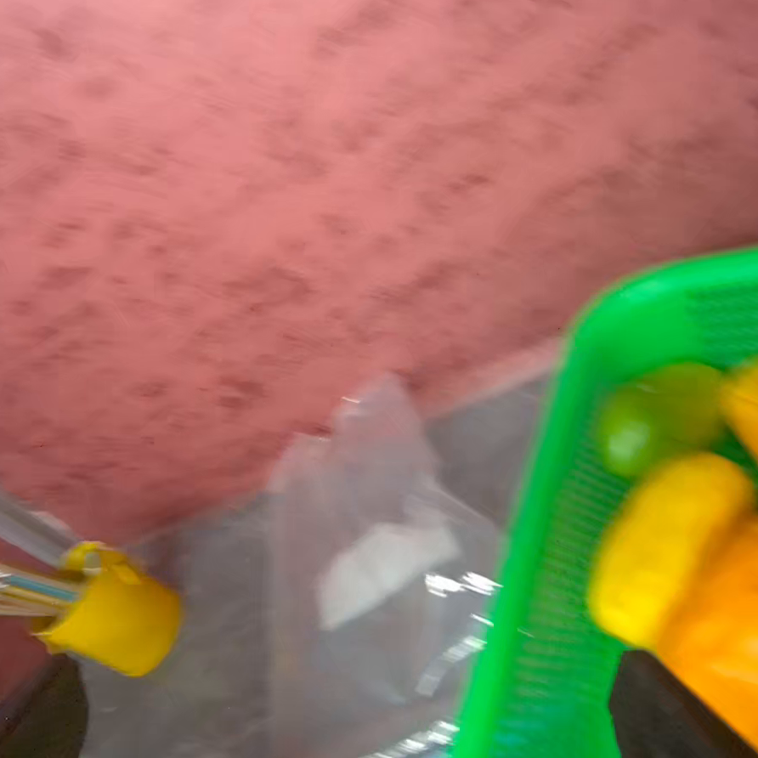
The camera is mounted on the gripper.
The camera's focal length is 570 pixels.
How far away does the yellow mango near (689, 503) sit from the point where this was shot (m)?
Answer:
The yellow mango near (689, 503) has a depth from the camera of 0.321 metres.
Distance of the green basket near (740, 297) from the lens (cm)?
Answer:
From the lens, the green basket near (740, 297) is about 36.1 centimetres away.
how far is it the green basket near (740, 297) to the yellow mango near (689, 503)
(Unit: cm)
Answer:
A string stretched from the green basket near (740, 297) to the yellow mango near (689, 503) would measure 13.2 centimetres.
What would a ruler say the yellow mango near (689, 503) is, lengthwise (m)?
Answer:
In the real world, the longest dimension of the yellow mango near (689, 503) is about 0.114 metres.
